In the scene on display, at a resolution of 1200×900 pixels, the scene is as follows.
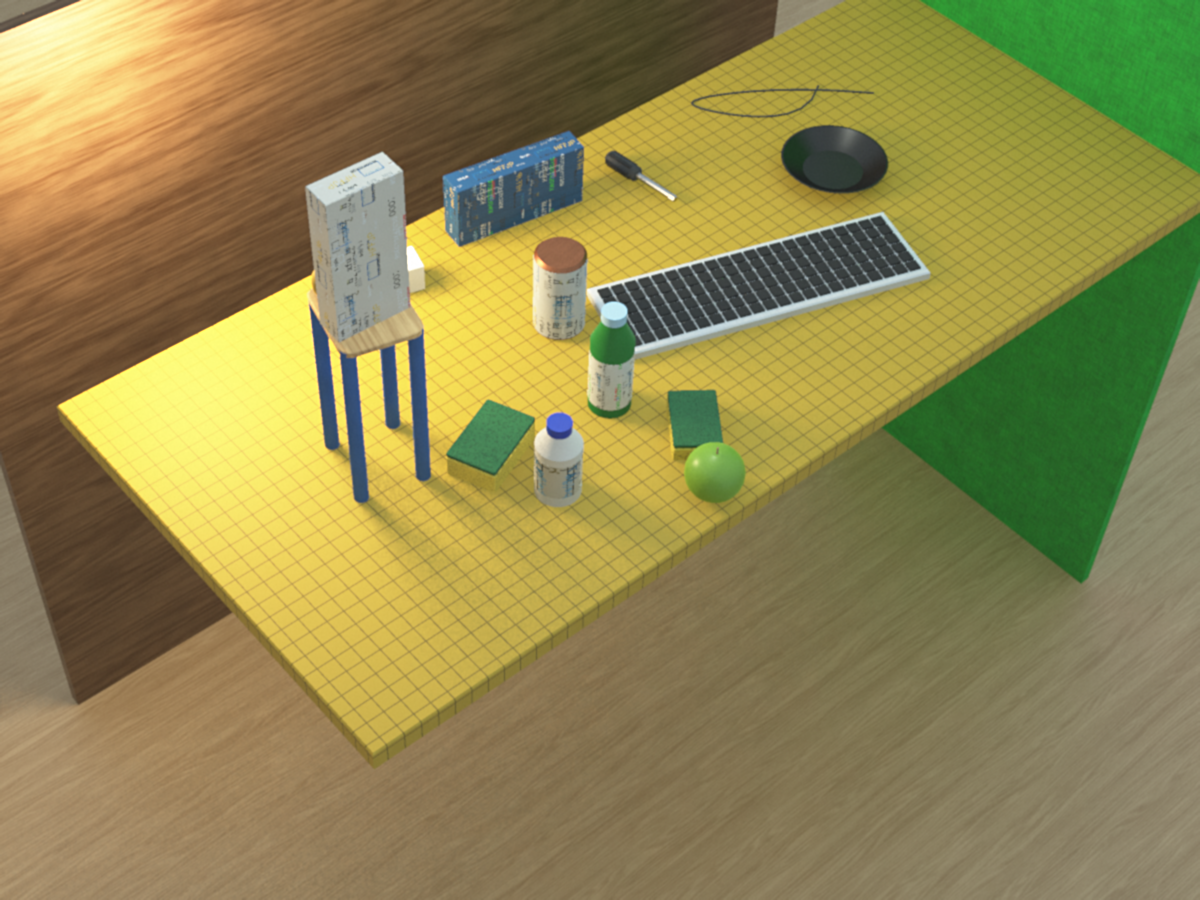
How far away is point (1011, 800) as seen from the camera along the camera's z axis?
2.947m

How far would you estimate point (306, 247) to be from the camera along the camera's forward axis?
2723 millimetres

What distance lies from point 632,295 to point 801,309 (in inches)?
8.57

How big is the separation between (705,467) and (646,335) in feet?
0.881

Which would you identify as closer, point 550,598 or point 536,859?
point 550,598

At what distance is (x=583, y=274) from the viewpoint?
7.464ft

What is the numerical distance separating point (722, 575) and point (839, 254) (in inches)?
36.51

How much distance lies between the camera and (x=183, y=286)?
8.527ft

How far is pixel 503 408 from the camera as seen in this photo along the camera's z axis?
2208 millimetres

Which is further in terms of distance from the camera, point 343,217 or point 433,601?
point 433,601

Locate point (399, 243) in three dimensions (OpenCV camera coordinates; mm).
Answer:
(-210, -216, 1941)

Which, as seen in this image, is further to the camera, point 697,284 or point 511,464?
point 697,284

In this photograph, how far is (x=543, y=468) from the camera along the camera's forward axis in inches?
83.24

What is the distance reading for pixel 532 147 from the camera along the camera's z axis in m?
2.447

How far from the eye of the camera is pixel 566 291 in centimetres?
227.5

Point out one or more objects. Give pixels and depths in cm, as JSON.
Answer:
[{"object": "bottle", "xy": [611, 364], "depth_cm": 218.3}, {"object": "can", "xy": [559, 288], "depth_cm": 227.0}]

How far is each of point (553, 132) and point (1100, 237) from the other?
0.900m

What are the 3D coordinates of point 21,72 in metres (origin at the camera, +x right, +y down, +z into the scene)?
(-0.687, -0.449, 2.203)
